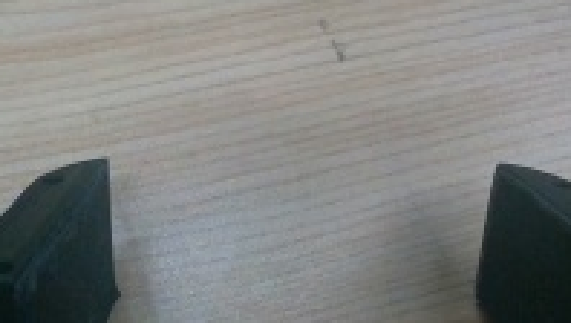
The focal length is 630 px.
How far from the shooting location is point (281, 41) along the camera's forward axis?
135 millimetres

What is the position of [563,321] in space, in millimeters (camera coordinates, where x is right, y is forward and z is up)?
(33, 76, -19)

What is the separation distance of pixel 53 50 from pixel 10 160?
0.089 ft

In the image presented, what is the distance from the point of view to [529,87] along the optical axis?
0.437 feet

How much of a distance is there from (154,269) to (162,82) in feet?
0.133

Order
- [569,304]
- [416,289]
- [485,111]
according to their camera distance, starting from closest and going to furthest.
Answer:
1. [569,304]
2. [416,289]
3. [485,111]

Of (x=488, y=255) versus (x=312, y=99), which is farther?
(x=312, y=99)

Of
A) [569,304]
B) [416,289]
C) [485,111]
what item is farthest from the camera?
[485,111]

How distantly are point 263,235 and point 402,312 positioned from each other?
27mm

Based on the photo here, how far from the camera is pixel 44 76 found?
126mm

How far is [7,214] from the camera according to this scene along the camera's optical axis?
0.077 m

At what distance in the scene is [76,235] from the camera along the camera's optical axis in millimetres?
78

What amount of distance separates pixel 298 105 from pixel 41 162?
0.051 m

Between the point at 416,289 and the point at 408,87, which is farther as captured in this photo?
the point at 408,87

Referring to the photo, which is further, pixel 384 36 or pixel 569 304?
pixel 384 36

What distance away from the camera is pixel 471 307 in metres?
0.109

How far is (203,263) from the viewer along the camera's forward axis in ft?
0.358

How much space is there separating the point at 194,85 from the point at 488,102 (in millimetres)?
60

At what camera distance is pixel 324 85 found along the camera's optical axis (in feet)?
0.427

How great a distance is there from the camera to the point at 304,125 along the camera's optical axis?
125 millimetres

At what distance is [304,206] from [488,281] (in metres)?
0.035

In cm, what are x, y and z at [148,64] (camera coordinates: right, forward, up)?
(-2.9, 13.0, 2.0)

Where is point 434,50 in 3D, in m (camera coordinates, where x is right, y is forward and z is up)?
(0.031, 0.137, 0.023)
